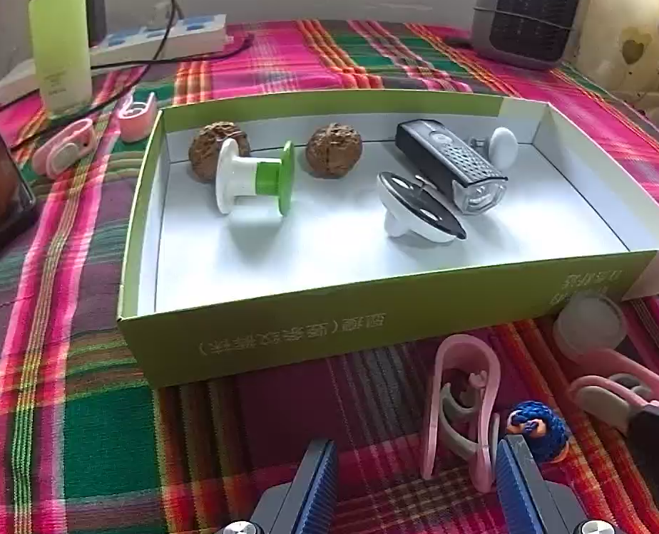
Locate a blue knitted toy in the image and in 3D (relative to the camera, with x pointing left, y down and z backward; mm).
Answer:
(538, 425), at (-60, 46, -111)

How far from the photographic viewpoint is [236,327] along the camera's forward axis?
0.125m

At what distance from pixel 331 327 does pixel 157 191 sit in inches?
4.53

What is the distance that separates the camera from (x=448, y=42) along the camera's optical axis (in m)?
0.469

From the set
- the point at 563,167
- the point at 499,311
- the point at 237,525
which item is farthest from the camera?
the point at 563,167

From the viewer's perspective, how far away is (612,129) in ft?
1.108

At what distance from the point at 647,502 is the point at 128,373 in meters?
0.191

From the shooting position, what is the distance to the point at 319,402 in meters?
0.138

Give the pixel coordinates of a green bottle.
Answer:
(59, 44)

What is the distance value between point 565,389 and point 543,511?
0.086m

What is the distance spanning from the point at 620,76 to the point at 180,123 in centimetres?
74.0

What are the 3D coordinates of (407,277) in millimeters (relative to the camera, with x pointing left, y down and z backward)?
(-23, 3, -128)

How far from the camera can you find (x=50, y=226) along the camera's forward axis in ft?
0.659

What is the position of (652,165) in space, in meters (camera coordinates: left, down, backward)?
(-0.269, -0.101, -0.297)

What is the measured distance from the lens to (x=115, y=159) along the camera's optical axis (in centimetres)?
23.9

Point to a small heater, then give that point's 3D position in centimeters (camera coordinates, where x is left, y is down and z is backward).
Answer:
(527, 12), at (-19.4, -28.8, -38.6)

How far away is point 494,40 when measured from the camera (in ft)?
1.351

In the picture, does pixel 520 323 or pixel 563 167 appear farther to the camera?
pixel 563 167

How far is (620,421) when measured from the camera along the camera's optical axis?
11.9 centimetres

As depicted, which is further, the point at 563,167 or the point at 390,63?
the point at 390,63
